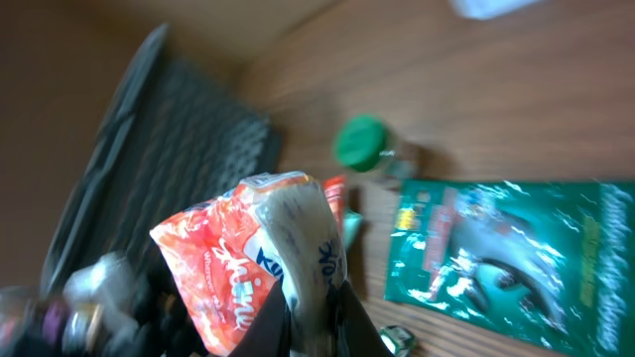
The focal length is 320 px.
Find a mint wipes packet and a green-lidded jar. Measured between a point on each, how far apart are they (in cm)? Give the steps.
Mint wipes packet: pixel (512, 256), depth ≈ 27.1 cm
Green-lidded jar: pixel (371, 152), depth ≈ 34.3 cm
Difference in the image plane ≈ 14.3 cm
Depth difference = 34.3 − 27.1 = 7.2 cm
Distance = √(difference in the image plane² + depth difference²) = √(14.3² + 7.2²) = 16.0 cm
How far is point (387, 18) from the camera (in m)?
0.545
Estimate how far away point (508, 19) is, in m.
0.372
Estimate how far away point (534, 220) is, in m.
0.271
